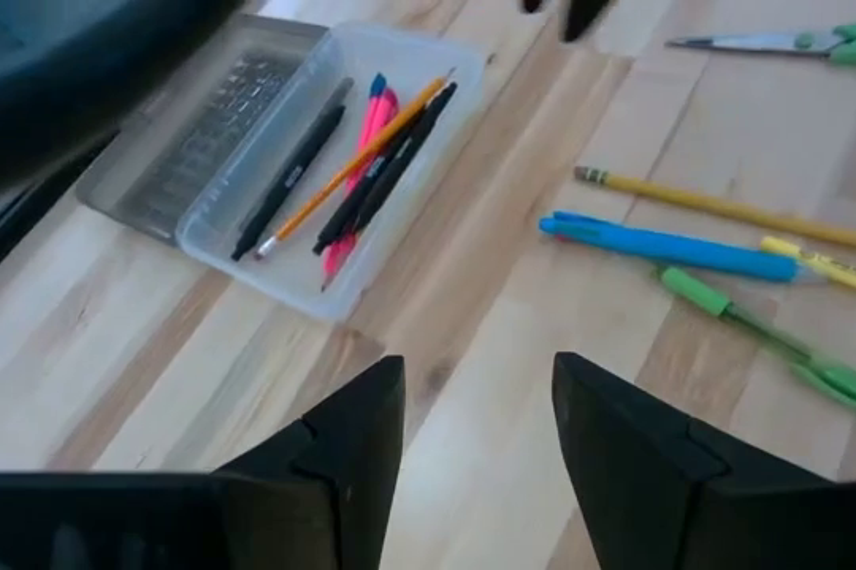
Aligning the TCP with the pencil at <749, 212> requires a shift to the right.
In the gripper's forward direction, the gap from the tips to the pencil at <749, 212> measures 18.6 cm.
